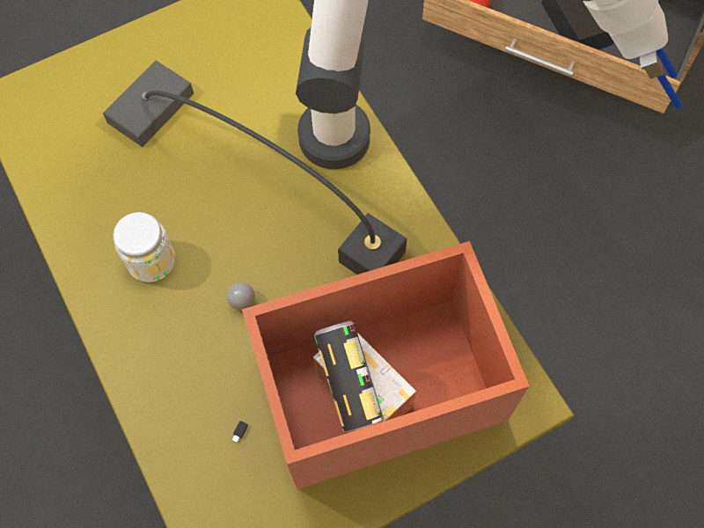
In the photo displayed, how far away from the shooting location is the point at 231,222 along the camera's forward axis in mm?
1360

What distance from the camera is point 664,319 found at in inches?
82.96

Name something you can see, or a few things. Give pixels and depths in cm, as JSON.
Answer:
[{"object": "can", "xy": [348, 377], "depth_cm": 111.6}, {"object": "ball", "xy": [240, 296], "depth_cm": 127.1}]

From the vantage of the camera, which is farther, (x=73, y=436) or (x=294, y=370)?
(x=73, y=436)

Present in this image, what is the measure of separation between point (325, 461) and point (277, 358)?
8.45 inches

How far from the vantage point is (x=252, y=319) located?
111.7 centimetres

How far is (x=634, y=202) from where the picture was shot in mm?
2228

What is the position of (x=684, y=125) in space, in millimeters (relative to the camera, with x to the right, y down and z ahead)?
(846, -353, 2314)

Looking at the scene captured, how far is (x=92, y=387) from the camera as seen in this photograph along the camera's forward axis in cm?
205.7

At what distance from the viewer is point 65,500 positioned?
6.423 feet

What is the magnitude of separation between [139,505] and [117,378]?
78.6cm

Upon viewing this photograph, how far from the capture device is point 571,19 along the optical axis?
6.664ft

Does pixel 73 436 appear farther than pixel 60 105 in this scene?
Yes

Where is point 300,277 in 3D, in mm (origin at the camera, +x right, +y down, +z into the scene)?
(-75, 20, 1323)

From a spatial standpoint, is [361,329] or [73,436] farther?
[73,436]

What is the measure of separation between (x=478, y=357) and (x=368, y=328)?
160 millimetres

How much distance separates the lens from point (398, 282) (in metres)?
1.172

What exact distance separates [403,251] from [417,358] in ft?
0.524
